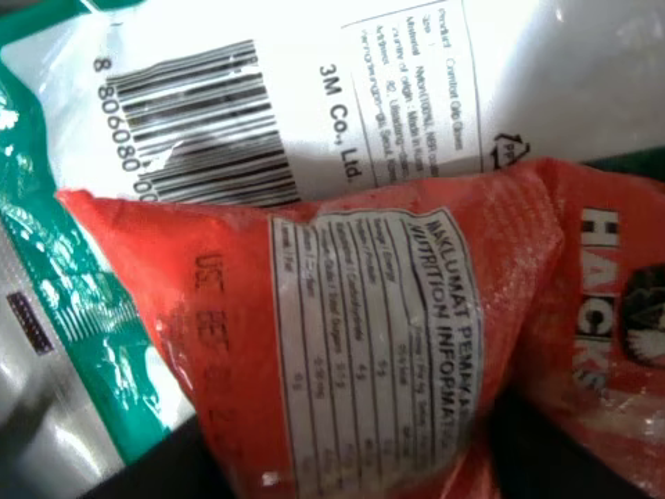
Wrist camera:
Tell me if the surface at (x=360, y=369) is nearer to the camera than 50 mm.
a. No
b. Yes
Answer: a
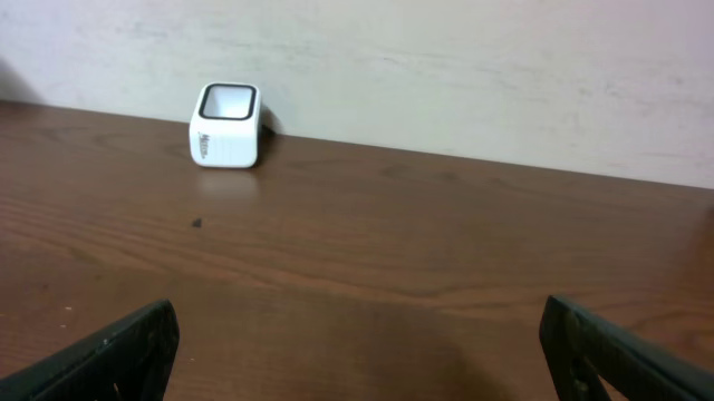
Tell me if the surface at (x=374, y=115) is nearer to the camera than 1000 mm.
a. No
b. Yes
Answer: b
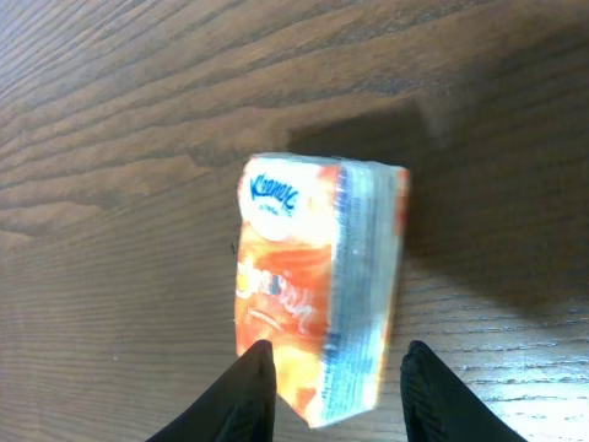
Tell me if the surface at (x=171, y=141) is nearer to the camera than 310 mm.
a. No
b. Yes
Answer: b
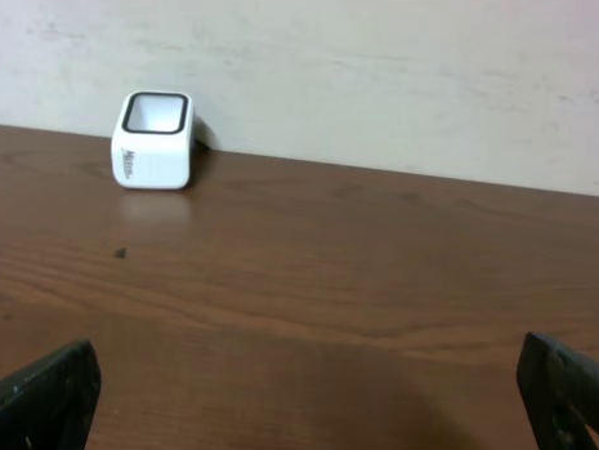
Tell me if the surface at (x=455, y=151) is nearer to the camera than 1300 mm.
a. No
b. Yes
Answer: b
